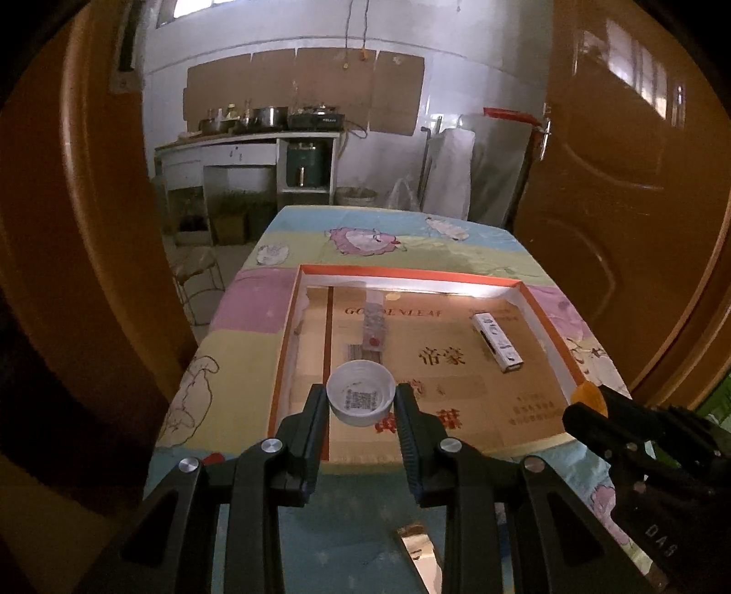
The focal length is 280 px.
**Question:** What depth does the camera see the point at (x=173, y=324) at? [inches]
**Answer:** I'd estimate 8.6 in.

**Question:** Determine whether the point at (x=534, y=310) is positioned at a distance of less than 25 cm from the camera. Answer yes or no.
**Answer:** No.

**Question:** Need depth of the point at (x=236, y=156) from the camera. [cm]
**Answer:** 132.6 cm, roughly.

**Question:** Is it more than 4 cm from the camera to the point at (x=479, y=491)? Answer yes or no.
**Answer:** Yes.

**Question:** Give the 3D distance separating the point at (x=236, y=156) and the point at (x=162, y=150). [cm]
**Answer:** Just about 57.1 cm.

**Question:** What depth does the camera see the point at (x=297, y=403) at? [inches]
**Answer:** 8.7 in or so.

